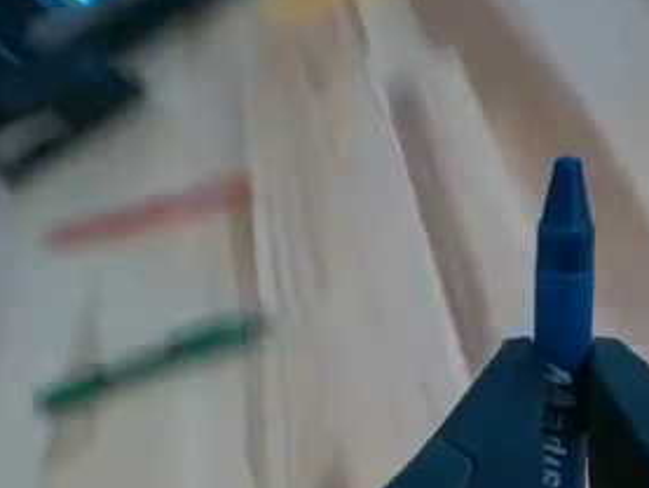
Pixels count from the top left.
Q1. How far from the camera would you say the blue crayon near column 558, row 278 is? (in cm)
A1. 9.2 centimetres

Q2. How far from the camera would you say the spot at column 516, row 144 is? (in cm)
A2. 33.2 centimetres

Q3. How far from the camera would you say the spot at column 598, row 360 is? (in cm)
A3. 9.2 centimetres

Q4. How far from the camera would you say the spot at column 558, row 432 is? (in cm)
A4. 8.9 centimetres

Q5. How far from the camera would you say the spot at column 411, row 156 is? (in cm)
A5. 36.8 centimetres

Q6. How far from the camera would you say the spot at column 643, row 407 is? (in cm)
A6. 7.7 centimetres

